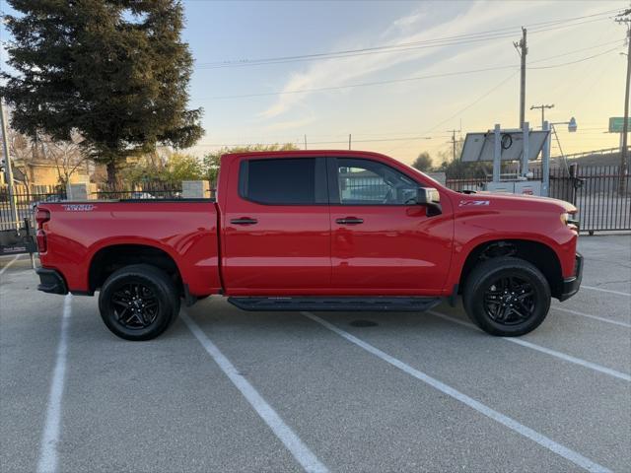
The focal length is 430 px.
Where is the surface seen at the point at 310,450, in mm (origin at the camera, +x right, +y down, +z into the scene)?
(-34, 1359, 2727)

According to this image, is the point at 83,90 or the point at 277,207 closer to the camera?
the point at 277,207

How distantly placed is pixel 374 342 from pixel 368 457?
194 cm

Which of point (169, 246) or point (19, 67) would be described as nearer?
point (169, 246)

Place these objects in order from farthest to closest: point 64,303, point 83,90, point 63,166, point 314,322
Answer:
point 63,166 → point 83,90 → point 64,303 → point 314,322

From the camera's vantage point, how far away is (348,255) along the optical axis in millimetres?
4473

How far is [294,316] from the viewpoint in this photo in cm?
549

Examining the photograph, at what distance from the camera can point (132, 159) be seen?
772 inches

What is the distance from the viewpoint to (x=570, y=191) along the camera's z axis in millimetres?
11922

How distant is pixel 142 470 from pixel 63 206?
3.18 meters

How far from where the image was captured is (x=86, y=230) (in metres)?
4.62

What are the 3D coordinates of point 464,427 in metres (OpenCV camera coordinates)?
(1.03, 1.31, 2.96)

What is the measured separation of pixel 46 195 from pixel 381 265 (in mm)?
12884

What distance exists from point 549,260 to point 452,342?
4.63 ft

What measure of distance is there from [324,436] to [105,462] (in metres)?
1.37

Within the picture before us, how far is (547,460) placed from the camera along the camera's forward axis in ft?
8.48

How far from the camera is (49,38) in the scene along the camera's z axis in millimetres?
14742

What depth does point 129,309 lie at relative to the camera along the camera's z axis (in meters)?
4.79

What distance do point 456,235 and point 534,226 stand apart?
80 centimetres

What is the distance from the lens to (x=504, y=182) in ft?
32.2

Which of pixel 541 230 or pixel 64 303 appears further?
pixel 64 303

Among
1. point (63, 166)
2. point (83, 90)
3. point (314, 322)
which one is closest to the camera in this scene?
point (314, 322)

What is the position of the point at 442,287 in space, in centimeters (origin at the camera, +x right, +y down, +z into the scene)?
(134, 54, 456)
